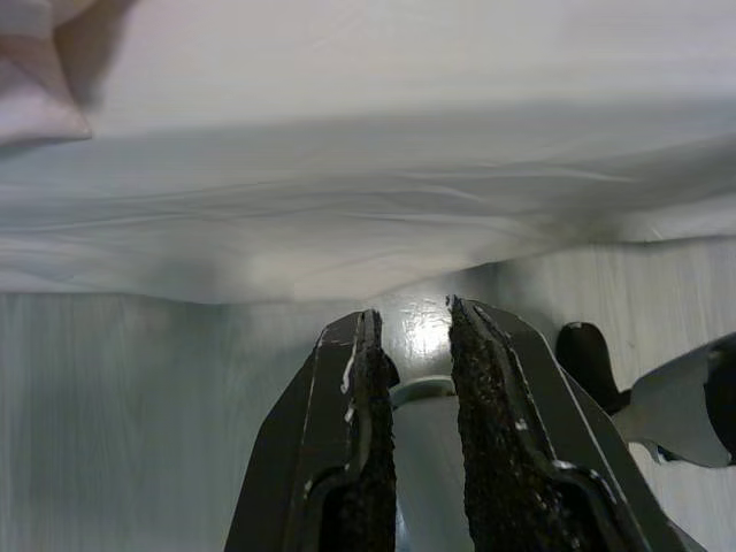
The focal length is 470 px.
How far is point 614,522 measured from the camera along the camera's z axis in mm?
55

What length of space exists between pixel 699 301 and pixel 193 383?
0.681 m

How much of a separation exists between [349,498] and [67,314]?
2.108ft

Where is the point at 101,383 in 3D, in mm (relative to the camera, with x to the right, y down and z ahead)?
(-332, 130, 580)

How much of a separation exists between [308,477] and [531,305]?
1.980ft

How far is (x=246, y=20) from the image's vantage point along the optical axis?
0.565 ft

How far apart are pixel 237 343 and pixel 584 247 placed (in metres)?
0.476

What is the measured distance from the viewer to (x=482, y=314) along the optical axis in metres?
0.089

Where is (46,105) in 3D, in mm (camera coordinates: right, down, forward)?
(-111, -60, 160)

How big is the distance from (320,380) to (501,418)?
1.11 inches

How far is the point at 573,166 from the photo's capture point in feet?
0.760

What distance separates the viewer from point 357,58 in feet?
0.574

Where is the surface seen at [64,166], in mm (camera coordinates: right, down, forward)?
(-121, -45, 186)

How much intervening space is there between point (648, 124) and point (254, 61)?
0.554 ft

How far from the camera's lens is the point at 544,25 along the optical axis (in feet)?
0.586

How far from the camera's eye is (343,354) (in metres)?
0.080

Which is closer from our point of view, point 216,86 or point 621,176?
point 216,86

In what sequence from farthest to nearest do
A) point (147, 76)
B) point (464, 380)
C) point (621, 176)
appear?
point (621, 176), point (147, 76), point (464, 380)

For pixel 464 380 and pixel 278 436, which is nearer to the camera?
pixel 278 436

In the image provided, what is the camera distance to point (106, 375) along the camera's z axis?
581 mm

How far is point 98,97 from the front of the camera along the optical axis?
169mm

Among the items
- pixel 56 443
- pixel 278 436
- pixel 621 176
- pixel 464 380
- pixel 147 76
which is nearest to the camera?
pixel 278 436
